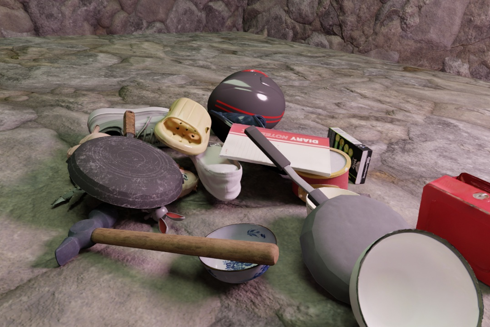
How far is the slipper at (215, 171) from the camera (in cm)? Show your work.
Opposite edges: (206, 148), (237, 196)
Real size parallel to the image plane: about 11.8 cm
Size in the image = sqrt((237 - 206)^2 + (196 - 148)^2) = 57 px
Focal length: about 420 px
Distance = focal length * real size / size in the image = 420 * 11.8 / 57 = 86.9 cm
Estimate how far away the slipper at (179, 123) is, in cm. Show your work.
Opposite edges: (163, 118), (205, 149)
Real size parallel to the image plane: about 11.3 cm
Size in the image = sqrt((205 - 163)^2 + (149 - 118)^2) = 52 px
Distance = focal length * real size / size in the image = 420 * 11.3 / 52 = 91.3 cm
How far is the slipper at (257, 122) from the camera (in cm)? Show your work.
Opposite edges: (212, 130), (286, 174)
Real size parallel to the image plane: about 20.2 cm
Size in the image = sqrt((286 - 212)^2 + (174 - 130)^2) = 86 px
Distance = focal length * real size / size in the image = 420 * 20.2 / 86 = 98.7 cm
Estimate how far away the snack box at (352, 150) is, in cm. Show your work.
Opposite edges: (331, 127), (364, 183)
Real size parallel to the image plane: about 15.2 cm
Size in the image = sqrt((364 - 331)^2 + (183 - 127)^2) = 65 px
Distance = focal length * real size / size in the image = 420 * 15.2 / 65 = 98.2 cm
